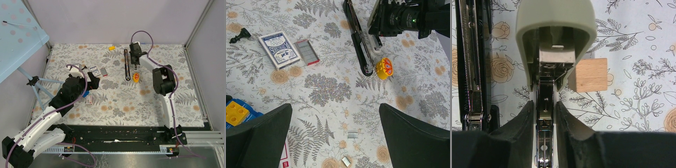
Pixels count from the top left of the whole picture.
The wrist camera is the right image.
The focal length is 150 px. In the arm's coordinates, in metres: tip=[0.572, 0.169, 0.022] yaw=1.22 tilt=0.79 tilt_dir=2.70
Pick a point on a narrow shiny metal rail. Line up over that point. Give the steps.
Narrow shiny metal rail: at (547, 101)
Going straight down, the gripper lands at: (545, 104)
Gap right in the picture ≈ -0.001 m
Gap up in the picture ≈ 0.007 m
Picture right, in the arm's axes = (cos(yaw), sin(yaw)) = (cos(1.22), sin(1.22)) = (0.344, 0.939)
Picture up, in the arm's axes = (-sin(yaw), cos(yaw)) = (-0.939, 0.344)
Move = gap right × picture right + gap up × picture up = -0.001 × (0.344, 0.939) + 0.007 × (-0.939, 0.344) = (-0.007, 0.001) m
New position = tip + move = (0.572, 0.169) + (-0.007, 0.001) = (0.565, 0.170) m
Length of the move = √((-0.007)² + 0.001²) = 0.007 m
Lined up before moving (within 0.02 m)? 0.007 < 0.02, so yes
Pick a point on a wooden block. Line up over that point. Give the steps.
Wooden block: at (590, 74)
Going straight down, the gripper lands at: (545, 104)
Gap right in the picture ≈ 0.040 m
Gap up in the picture ≈ 0.028 m
Picture right, in the arm's axes = (cos(yaw), sin(yaw)) = (cos(1.22), sin(1.22)) = (0.344, 0.939)
Picture up, in the arm's axes = (-sin(yaw), cos(yaw)) = (-0.939, 0.344)
Move = gap right × picture right + gap up × picture up = 0.040 × (0.344, 0.939) + 0.028 × (-0.939, 0.344) = (-0.013, 0.047) m
New position = tip + move = (0.572, 0.169) + (-0.013, 0.047) = (0.559, 0.216) m
Length of the move = √((-0.013)² + 0.047²) = 0.049 m
Lined up before moving (within 0.02 m)? 0.049 ≥ 0.02, so no
